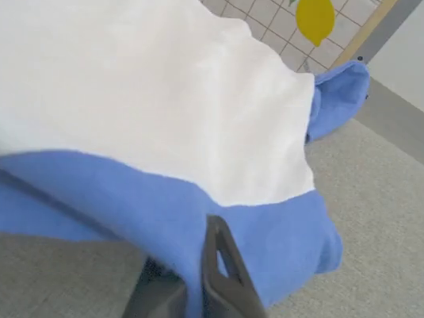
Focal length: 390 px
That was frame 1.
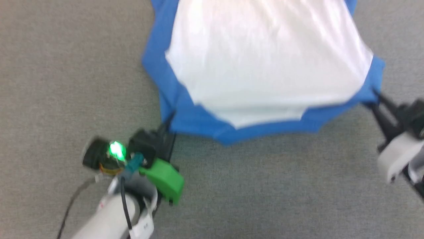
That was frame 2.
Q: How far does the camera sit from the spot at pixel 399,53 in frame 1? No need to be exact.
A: 90 centimetres from the camera.
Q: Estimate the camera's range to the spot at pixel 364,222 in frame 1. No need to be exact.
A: The spot at pixel 364,222 in frame 1 sits about 25 centimetres away.
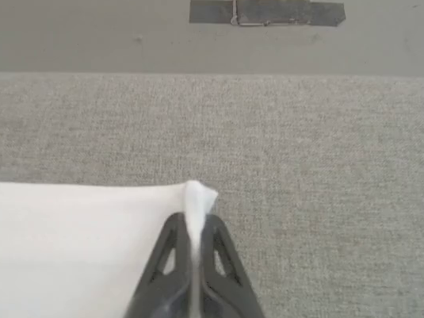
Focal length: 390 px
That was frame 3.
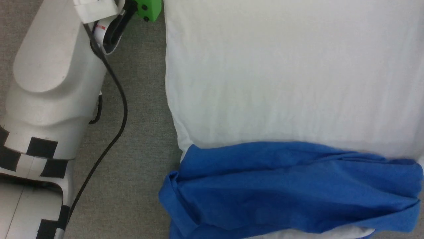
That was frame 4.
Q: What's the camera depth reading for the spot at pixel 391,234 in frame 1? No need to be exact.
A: Depth: 26 centimetres.
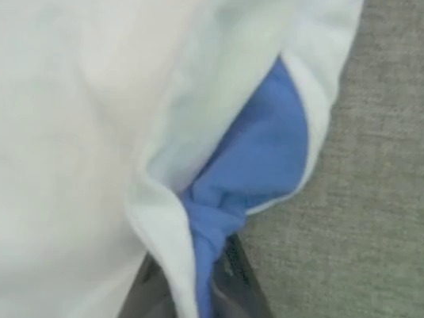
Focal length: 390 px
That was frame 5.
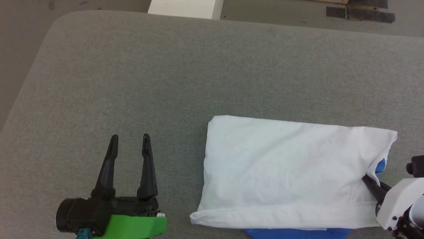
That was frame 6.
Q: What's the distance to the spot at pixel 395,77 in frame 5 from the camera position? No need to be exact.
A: Approximately 10 centimetres.
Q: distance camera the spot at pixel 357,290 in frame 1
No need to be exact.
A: 22 centimetres from the camera.
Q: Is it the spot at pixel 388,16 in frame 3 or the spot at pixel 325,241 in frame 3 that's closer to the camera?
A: The spot at pixel 325,241 in frame 3.
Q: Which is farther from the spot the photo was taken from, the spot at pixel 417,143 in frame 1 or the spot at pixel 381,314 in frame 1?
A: The spot at pixel 417,143 in frame 1 is the farther one.
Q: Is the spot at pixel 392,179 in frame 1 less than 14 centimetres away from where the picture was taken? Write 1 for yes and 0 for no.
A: 0
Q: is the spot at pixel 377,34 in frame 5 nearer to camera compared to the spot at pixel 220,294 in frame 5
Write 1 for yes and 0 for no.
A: 0
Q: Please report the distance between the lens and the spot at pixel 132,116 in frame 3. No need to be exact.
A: Depth: 17 centimetres.
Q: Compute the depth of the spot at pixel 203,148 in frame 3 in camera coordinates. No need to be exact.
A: Its depth is about 16 centimetres.
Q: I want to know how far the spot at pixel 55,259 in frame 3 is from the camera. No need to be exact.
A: About 14 centimetres from the camera.
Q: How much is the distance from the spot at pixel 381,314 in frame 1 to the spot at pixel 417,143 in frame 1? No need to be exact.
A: The distance is about 92 centimetres.
